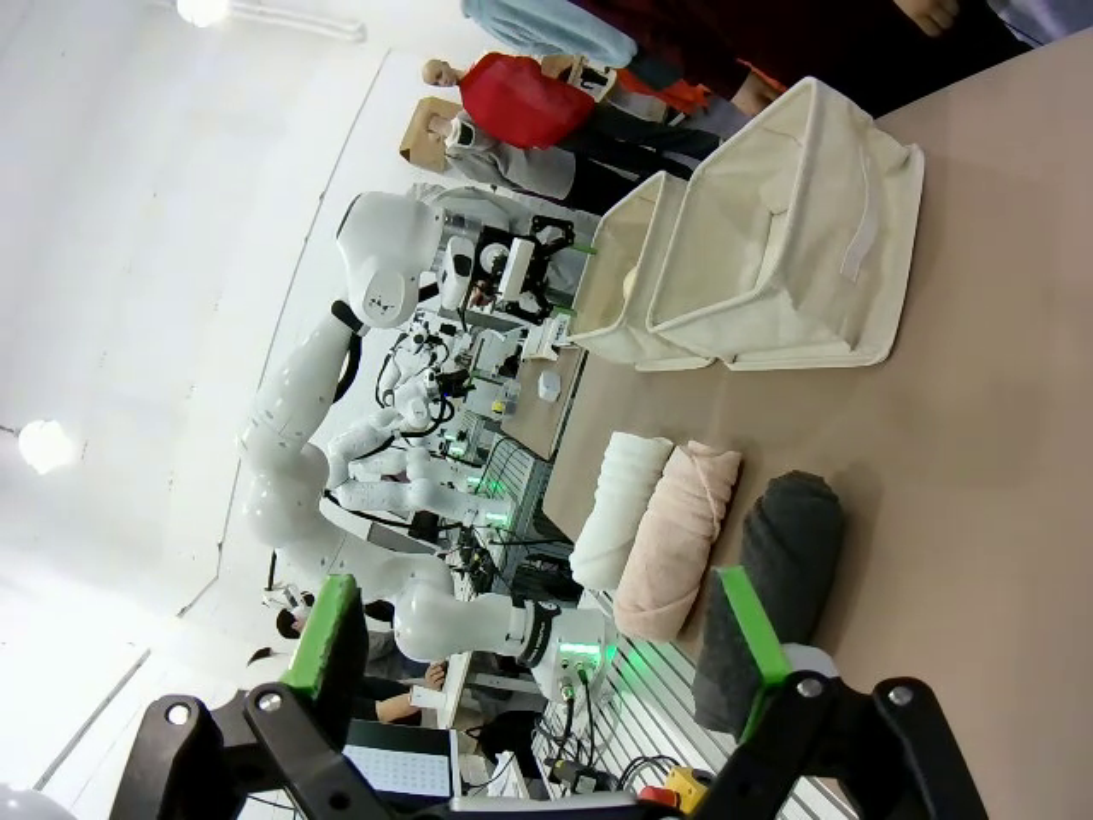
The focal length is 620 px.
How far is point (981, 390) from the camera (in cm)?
35.9
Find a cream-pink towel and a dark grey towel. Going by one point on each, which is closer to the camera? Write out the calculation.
Cream-pink towel: at (680, 521), depth ≈ 61.9 cm
Dark grey towel: at (794, 525), depth ≈ 43.4 cm
Compare the depths: 43.4 < 61.9
Closer to the camera: dark grey towel
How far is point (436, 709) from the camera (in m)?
2.29
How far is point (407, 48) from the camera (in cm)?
476.7
